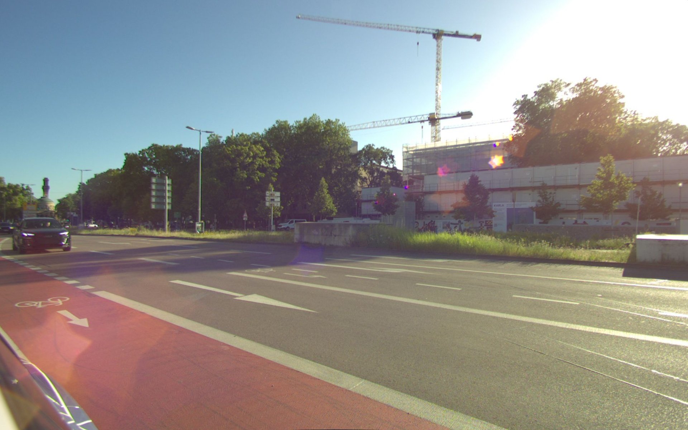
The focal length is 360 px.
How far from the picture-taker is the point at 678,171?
36.6 metres

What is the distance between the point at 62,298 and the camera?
276 inches

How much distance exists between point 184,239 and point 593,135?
165 feet

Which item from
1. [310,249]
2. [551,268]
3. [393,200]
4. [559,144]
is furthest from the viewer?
[559,144]

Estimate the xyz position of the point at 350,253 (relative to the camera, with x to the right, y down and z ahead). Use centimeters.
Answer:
(51, 161, 1482)

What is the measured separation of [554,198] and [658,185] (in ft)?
31.5

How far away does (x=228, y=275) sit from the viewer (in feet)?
31.4

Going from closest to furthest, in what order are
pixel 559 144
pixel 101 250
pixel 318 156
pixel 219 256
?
pixel 219 256 < pixel 101 250 < pixel 559 144 < pixel 318 156

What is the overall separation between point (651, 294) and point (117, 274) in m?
12.4

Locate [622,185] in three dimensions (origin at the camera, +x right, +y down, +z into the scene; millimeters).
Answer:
(18797, -1854, 23681)

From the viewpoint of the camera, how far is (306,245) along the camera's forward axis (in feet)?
59.4

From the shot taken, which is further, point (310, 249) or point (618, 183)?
point (618, 183)

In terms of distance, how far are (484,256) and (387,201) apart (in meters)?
23.0

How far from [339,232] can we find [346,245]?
0.73m

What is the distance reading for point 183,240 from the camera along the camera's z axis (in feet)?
84.8

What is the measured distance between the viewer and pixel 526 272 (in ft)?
30.2

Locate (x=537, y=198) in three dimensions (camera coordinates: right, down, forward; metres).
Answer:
(24.87, -1.82, 44.64)

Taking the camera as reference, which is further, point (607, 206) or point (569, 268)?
point (607, 206)

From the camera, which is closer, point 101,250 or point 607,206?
point 101,250

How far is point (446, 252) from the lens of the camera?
43.9 feet

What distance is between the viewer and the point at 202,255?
15.0 meters

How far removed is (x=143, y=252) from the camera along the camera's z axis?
678 inches

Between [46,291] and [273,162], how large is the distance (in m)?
59.3
